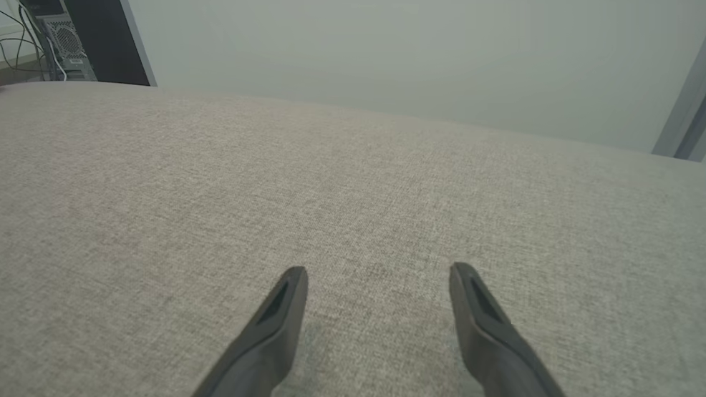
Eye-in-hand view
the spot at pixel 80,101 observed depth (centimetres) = 35
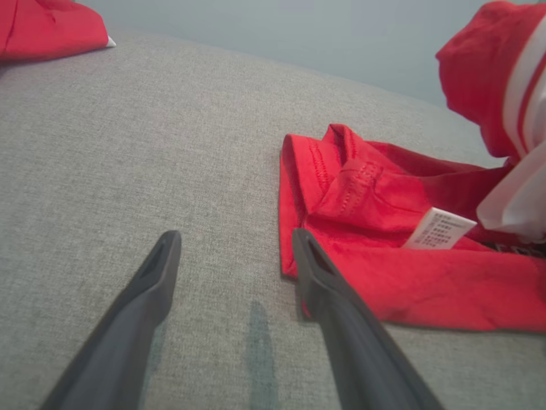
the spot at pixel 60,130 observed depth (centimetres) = 17
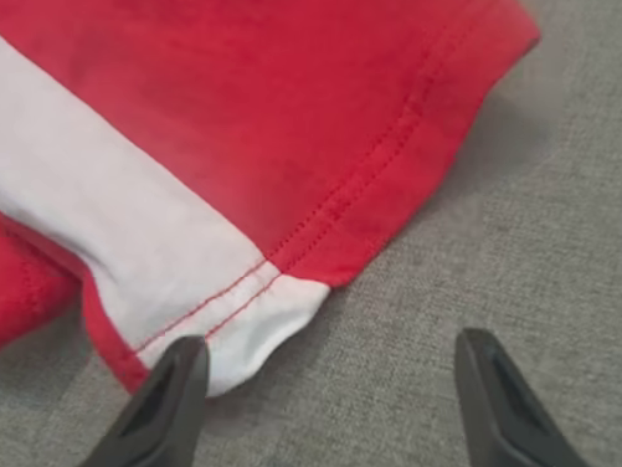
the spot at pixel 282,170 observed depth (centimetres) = 14
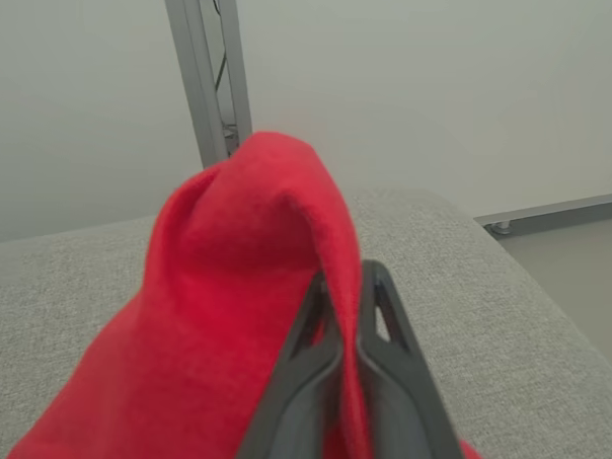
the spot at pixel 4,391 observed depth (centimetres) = 24
